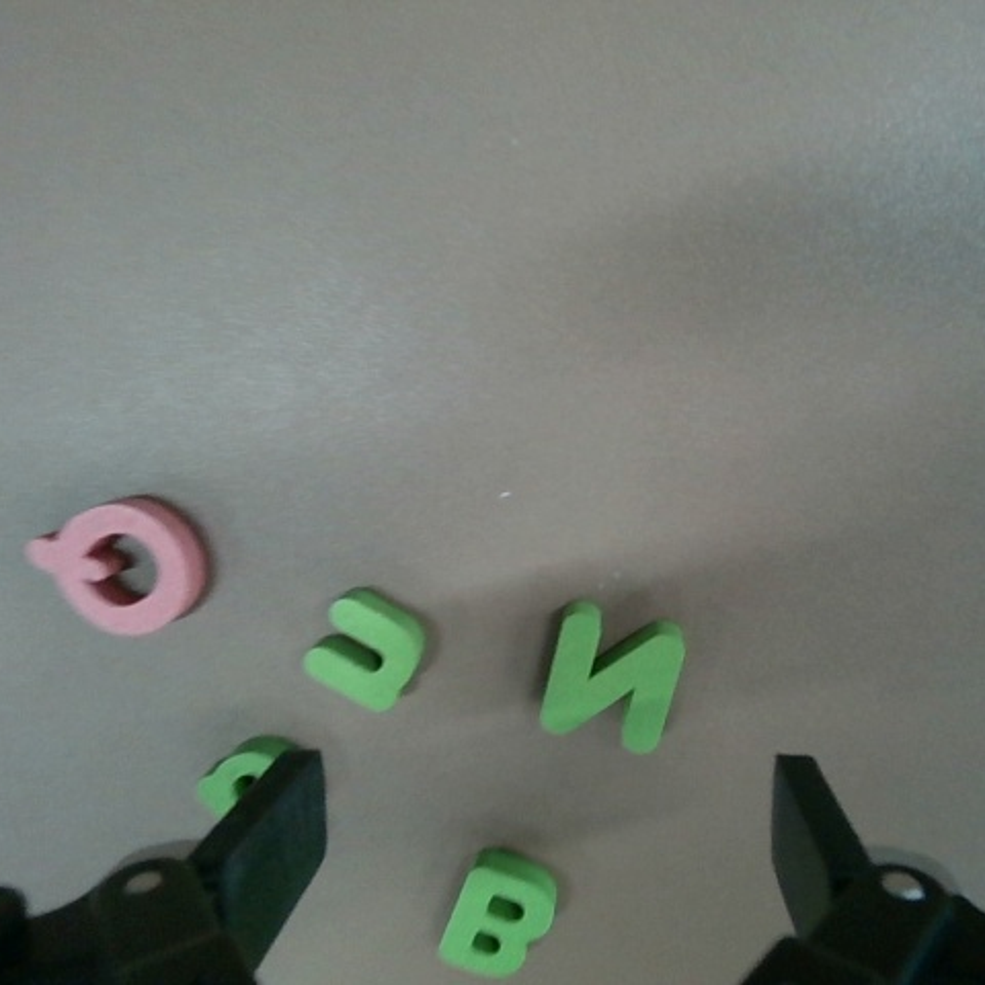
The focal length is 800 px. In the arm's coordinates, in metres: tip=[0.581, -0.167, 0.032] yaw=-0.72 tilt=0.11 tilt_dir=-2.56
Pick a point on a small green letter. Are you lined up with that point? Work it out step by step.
Small green letter: pixel (639, 672)
Spot straight below the gripper: (558, 732)
Gap right in the image ~ 0.020 m
Gap up in the image ~ 0.016 m
Image right, in the arm's axes = (cos(yaw), sin(yaw)) = (cos(-0.72), sin(-0.72)) = (0.752, -0.659)
Image up, in the arm's axes = (-sin(yaw), cos(yaw)) = (0.659, 0.752)
Move = gap right * image right + gap up * image up = 0.020 * (0.752, -0.659) + 0.016 * (0.659, 0.752) = (0.026, -0.001) m
Target = tip + move = (0.581, -0.167) + (0.026, -0.001) = (0.607, -0.168) m
Length of the move = sqrt(0.026**2 + (-0.001)**2) = 0.026 m
Lined up (within 0.02 m)? 0.026 >= 0.02, so no
